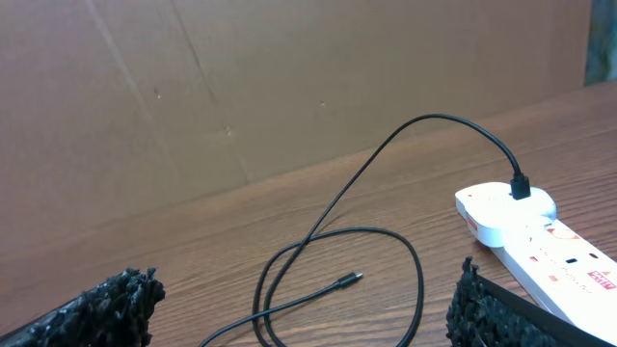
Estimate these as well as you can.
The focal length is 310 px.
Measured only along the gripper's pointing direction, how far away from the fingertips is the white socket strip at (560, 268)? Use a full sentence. The gripper's remaining advance to be level with the white socket strip at (560, 268) is 123mm.
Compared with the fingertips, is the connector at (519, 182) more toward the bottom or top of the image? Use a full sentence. The connector at (519, 182) is closer to the top edge than the fingertips.
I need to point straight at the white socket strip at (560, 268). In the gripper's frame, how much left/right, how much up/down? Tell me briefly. Move the gripper 203mm to the right and 102mm down.
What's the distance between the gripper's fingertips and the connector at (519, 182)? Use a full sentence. The connector at (519, 182) is located 263mm from the end effector's fingertips.
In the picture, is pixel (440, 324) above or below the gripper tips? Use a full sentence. In the picture, pixel (440, 324) is below the gripper tips.
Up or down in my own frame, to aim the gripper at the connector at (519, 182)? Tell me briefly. It's down.
